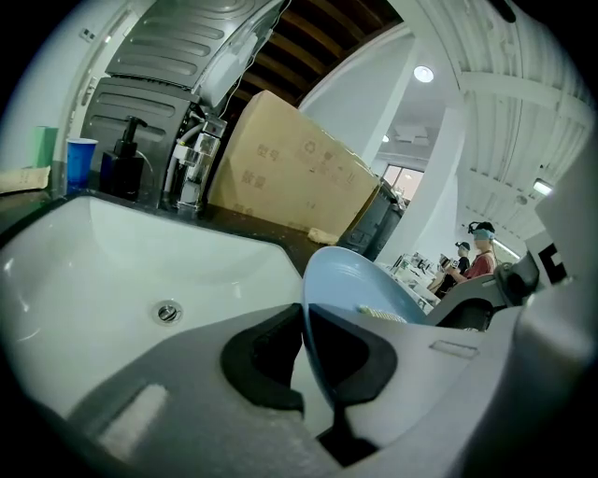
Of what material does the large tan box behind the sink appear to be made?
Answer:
The box appears to be made of cardboard.
Is the separation between the surface at <243, 177> and the camera under 9 inches? True or false?
Answer:
false
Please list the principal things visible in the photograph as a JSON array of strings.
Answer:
["robot gripper", "plate", "sink", "drain", "faucet", "pump bottle", "cup", "box", "people", "ceiling lights"]
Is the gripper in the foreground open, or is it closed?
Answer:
Closed, gripping an object
Looking at this photo, what's the depth of the surface at <307, 120>? Answer in inches. Just the number.
Answer:
11.6
